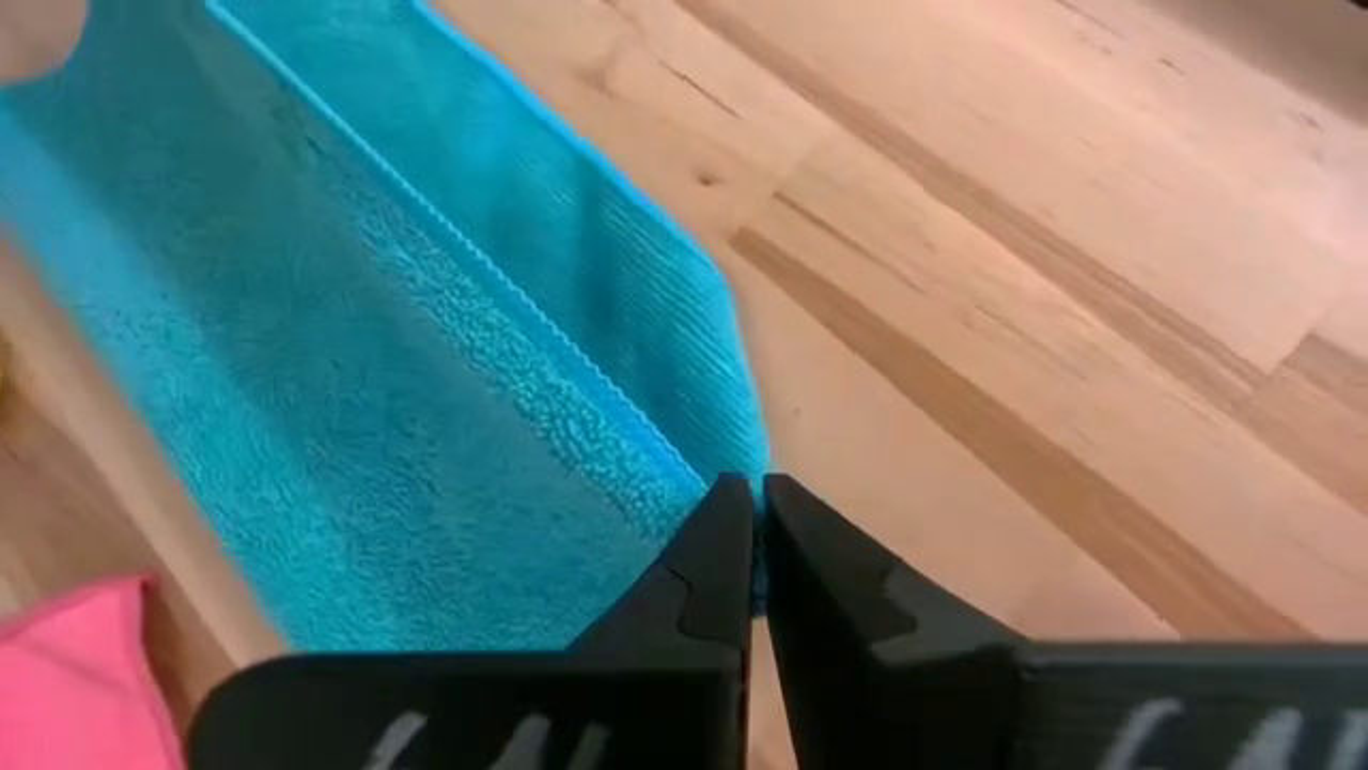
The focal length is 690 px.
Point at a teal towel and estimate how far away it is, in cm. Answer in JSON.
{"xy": [407, 319], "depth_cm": 19.3}
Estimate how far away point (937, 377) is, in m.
0.170
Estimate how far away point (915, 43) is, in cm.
18.6
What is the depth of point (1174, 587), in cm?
15.2
